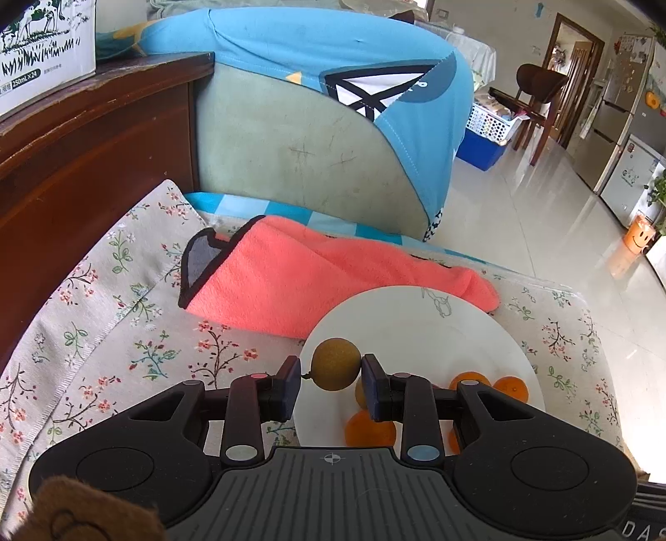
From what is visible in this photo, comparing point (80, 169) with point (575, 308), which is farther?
point (575, 308)

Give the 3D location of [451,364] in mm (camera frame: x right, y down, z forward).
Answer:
(95, 62, 235)

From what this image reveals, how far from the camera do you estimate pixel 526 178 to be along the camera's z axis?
1.633 m

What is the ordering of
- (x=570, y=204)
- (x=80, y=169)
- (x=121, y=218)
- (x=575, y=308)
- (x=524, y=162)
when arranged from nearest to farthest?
(x=80, y=169)
(x=121, y=218)
(x=575, y=308)
(x=570, y=204)
(x=524, y=162)

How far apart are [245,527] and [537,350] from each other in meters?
0.322

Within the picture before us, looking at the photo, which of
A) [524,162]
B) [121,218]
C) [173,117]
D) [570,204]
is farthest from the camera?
[524,162]

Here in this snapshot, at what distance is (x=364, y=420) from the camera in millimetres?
169

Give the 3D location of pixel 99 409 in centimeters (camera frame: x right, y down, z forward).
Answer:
(-16.8, 8.7, 16.3)

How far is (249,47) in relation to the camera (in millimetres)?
252

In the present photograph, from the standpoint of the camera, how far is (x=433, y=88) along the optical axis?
0.245m

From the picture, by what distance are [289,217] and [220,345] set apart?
18.8cm

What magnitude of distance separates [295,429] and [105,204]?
259mm

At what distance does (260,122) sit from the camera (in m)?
0.317

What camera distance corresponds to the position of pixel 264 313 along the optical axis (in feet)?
0.752

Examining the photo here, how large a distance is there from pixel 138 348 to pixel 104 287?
63mm

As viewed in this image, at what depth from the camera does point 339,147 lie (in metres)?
0.317

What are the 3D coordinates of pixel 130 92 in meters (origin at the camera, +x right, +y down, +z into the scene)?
(-0.175, -0.168, 0.185)

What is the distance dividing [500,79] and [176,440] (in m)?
4.069

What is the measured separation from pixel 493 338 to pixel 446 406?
7.49 inches

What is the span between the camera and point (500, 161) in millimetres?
1721

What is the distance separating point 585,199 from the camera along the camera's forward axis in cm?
180.8

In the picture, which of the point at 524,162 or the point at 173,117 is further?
the point at 524,162

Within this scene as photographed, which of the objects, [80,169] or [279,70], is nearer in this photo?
[80,169]
